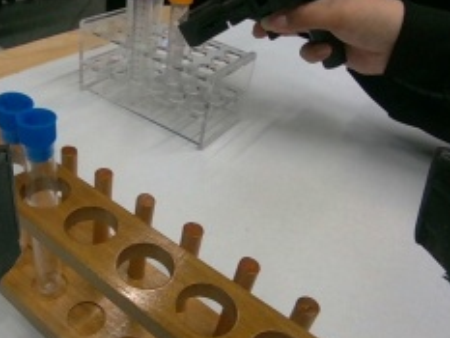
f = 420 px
1. Suppose someone pokes the blue cap at pixel (37, 120) so it slides left in the picture; does it go toward the centre or away from the centre of the frame?
Away from the centre.
2. If a marble started at the blue cap at pixel (37, 120) and rolled straight toward the right edge of the photo, would it cross the photo's centre line?
Yes.
